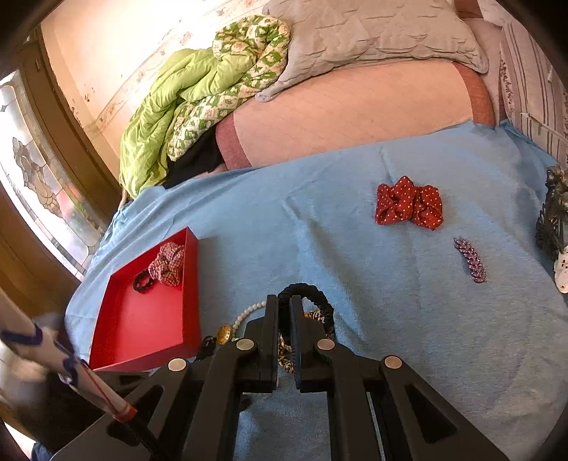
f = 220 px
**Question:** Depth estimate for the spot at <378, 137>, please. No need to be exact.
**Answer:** 43 centimetres

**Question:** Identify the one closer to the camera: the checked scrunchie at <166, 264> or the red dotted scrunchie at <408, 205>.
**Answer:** The red dotted scrunchie

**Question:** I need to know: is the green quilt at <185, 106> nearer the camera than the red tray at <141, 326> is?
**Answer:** No

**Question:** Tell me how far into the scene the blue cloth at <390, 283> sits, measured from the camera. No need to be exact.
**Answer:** 20 centimetres

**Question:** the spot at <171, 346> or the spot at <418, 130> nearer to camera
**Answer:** The spot at <171, 346>

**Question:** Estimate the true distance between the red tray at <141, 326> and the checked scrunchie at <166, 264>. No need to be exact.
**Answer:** 11 centimetres

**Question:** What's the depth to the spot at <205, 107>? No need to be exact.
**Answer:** 50 centimetres

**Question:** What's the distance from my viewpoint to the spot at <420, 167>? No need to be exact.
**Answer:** 30 centimetres

